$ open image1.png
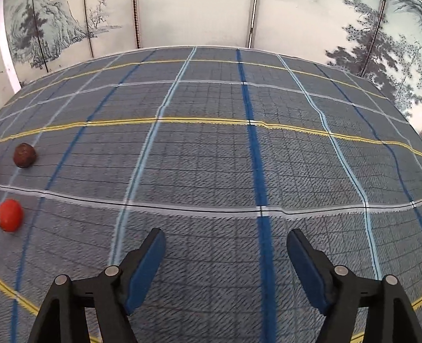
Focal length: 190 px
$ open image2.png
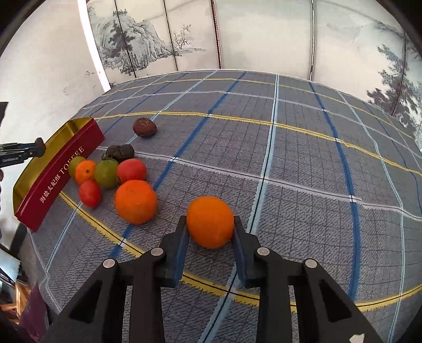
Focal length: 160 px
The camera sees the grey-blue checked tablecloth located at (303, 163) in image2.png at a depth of 16.5 cm.
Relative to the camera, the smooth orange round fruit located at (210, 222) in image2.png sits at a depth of 9.5 cm.
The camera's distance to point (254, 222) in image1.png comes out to 13.4 cm.
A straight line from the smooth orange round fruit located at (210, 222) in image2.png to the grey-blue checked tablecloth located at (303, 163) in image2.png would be 13.4 cm long.
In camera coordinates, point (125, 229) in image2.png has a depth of 13.3 cm.
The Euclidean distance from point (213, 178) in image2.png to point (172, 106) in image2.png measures 21.0 cm.
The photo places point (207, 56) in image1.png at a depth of 36.6 cm.
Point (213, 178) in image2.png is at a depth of 16.5 cm.
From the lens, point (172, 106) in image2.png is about 30.2 cm away.
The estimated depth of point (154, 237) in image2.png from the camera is 12.7 cm.
